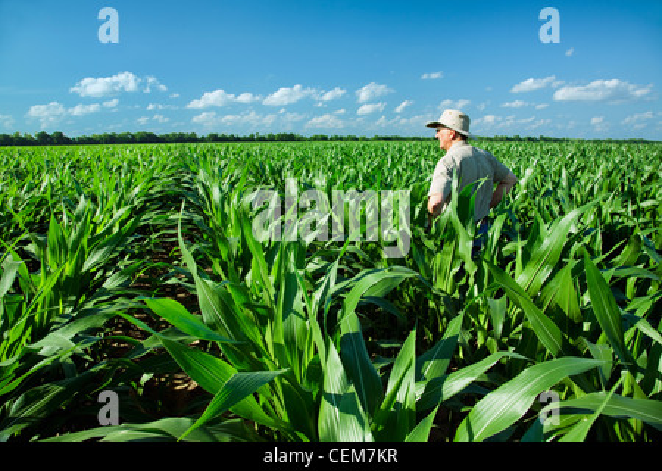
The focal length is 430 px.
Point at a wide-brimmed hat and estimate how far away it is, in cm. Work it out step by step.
Pixel: (452, 121)
Edges: (428, 122), (468, 124)
Apparent span = √((468 − 428)² + (124 − 122)²) = 40 px
True span ≈ 31.2 cm
Depth = focal length × true span / apparent span = 430 × 31.2 / 40 = 335.4 cm
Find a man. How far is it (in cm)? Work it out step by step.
Pixel: (465, 168)
Edges: (442, 114), (486, 230)
Apparent span = √((486 − 442)² + (230 − 114)²) = 124 px
True span ≈ 96.0 cm
Depth = focal length × true span / apparent span = 430 × 96.0 / 124 = 332.9 cm
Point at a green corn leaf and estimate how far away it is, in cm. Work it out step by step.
Pixel: (518, 398)
Edges: (455, 437), (595, 359)
Apparent span = √((595 − 455)² + (437 − 359)²) = 160 px
True span ≈ 51.4 cm
Depth = focal length × true span / apparent span = 430 × 51.4 / 160 = 138.1 cm
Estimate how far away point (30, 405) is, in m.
1.69
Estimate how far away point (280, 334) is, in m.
1.62
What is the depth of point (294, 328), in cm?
168.3
